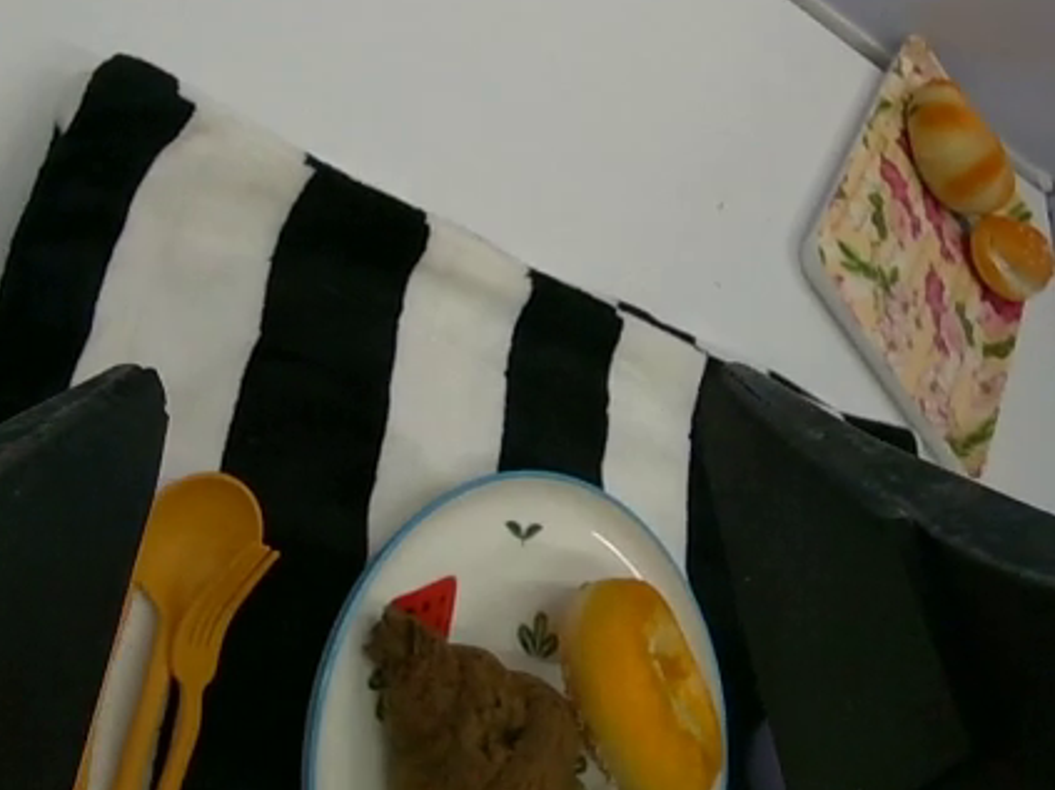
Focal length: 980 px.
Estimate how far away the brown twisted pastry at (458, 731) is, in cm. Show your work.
True span ~ 6.8 cm
Edge pixels: (382, 731), (582, 731)
Apparent span = 582 - 382 = 200 px
Distance = focal length * true span / apparent span = 980 * 6.8 / 200 = 33.3 cm
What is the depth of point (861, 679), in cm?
9.4
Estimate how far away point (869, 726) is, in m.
0.092
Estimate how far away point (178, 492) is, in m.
0.309
